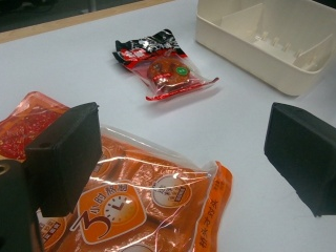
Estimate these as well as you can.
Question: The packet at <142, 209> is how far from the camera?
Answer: 18.5 centimetres.

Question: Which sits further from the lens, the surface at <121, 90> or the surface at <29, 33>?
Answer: The surface at <29, 33>.

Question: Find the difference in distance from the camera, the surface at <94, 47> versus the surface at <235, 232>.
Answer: 17.5 centimetres.

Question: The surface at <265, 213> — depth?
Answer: 22.0 centimetres.

